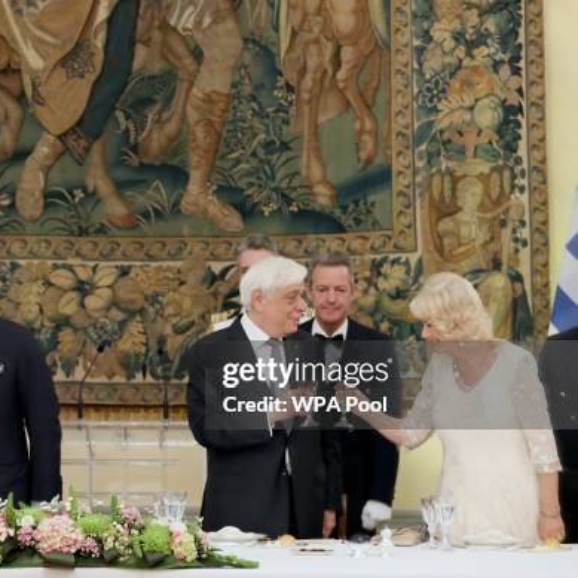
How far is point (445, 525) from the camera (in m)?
5.141
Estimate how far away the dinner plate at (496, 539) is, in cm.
534.4
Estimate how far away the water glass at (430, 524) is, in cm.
519.5
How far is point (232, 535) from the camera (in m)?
5.520
